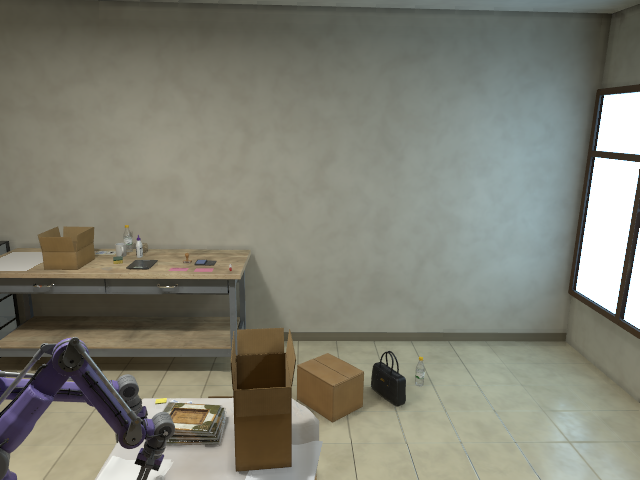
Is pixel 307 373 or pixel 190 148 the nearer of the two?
pixel 307 373

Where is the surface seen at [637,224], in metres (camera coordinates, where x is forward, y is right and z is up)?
(3.364, 2.192, 0.107)

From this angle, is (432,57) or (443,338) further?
(443,338)

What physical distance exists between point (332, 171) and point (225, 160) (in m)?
0.858

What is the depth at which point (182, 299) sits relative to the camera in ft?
13.570

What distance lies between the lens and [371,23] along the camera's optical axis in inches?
144.74

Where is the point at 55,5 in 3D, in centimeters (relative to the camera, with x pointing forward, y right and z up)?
(357.9, -194.3, 172.3)

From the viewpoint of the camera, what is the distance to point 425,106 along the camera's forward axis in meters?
3.830

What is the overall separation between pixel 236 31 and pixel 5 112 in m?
1.884

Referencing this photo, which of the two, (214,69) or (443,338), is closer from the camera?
(214,69)

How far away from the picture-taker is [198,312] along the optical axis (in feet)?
13.674

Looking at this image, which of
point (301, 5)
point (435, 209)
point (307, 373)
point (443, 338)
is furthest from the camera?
point (443, 338)

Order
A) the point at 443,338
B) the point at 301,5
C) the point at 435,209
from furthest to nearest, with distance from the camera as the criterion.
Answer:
1. the point at 443,338
2. the point at 435,209
3. the point at 301,5

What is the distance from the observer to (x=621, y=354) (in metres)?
3.570

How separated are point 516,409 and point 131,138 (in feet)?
11.296

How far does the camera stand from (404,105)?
382.3 cm

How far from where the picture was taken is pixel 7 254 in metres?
3.777

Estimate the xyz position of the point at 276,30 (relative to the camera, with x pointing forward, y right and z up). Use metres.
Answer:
(3.667, -0.327, 1.577)

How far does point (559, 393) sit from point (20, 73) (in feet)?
15.164

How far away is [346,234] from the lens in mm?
4050

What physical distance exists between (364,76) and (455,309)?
2.099 metres

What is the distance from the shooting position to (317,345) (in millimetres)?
4169

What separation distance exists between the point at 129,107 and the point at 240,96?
860 mm
